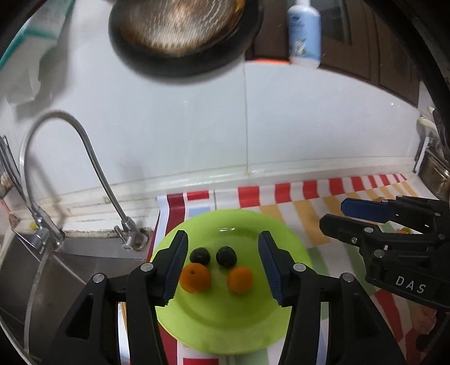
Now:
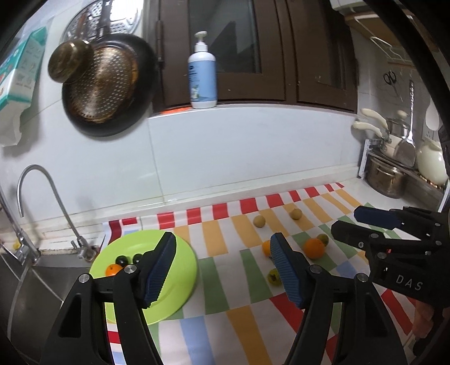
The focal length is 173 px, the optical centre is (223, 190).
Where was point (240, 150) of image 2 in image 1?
[338, 123]
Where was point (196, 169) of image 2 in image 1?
[293, 136]
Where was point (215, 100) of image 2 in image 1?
[318, 61]
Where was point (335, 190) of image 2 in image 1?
[401, 181]
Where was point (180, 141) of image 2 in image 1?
[282, 99]
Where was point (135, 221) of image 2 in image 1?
[206, 195]
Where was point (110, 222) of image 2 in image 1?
[169, 196]
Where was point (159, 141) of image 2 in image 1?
[256, 93]
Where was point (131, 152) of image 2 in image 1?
[214, 102]
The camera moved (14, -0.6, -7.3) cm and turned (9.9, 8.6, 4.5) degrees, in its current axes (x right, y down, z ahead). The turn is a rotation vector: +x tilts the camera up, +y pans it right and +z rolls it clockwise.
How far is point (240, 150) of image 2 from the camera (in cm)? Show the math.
In image 1: (338, 123)
Lens distortion: too large to triangulate
Depth by eye ≈ 39.8 cm
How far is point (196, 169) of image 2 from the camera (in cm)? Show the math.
In image 1: (293, 136)
Lens distortion: too large to triangulate
Depth by eye ≈ 39.1 cm
